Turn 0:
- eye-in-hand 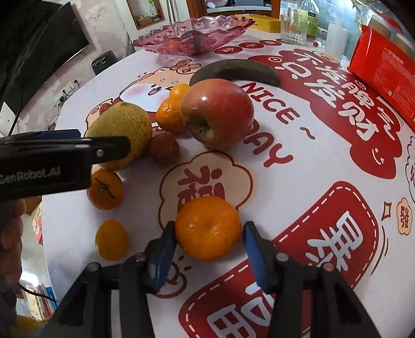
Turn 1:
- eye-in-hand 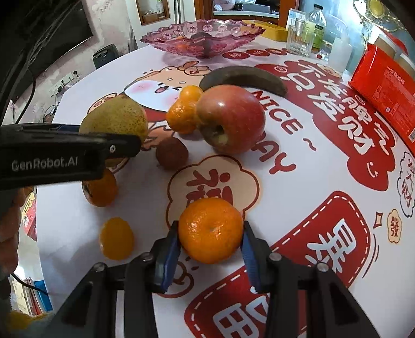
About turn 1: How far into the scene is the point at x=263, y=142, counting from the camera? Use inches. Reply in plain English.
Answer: I'd estimate 6.9 inches.
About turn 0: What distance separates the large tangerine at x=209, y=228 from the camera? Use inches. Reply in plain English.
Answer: About 3.8 inches.
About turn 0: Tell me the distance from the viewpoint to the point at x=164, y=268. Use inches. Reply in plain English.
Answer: I'd say 3.0 inches.
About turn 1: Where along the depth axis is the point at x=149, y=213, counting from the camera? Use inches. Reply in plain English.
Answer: It's about 5.6 inches away.
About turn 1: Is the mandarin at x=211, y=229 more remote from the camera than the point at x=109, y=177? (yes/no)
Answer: no
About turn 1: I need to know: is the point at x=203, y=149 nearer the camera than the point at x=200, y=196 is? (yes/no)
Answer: no
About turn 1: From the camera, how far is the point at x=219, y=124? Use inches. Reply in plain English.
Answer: The point at x=219, y=124 sits about 5.2 inches away.
